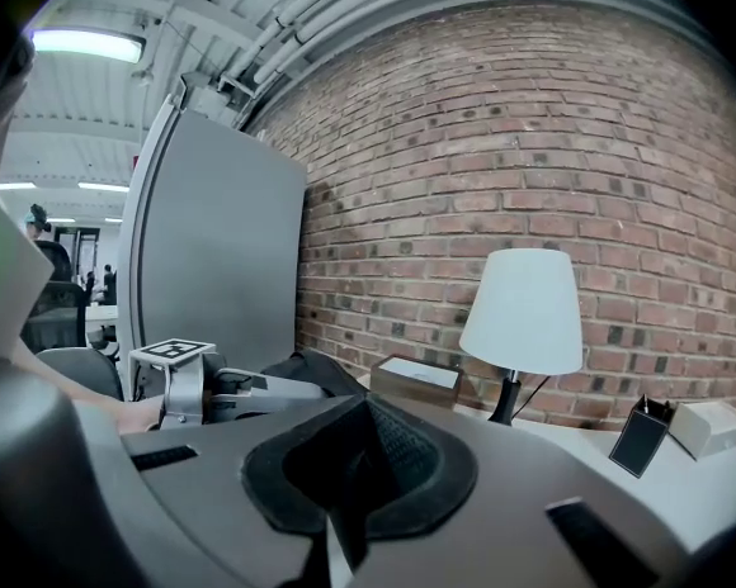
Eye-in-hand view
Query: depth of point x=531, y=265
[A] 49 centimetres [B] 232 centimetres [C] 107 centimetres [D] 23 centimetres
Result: [D] 23 centimetres
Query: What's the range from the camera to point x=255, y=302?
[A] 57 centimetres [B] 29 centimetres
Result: [A] 57 centimetres
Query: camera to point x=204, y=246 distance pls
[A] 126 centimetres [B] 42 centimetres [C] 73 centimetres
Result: [B] 42 centimetres
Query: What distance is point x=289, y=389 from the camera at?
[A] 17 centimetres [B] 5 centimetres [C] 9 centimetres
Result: [A] 17 centimetres
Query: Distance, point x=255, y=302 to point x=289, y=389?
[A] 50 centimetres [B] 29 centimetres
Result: [A] 50 centimetres
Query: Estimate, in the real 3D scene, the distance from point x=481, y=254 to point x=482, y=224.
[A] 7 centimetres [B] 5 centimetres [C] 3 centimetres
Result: [A] 7 centimetres
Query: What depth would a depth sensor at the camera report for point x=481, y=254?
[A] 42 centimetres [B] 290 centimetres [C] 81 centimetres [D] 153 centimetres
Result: [A] 42 centimetres
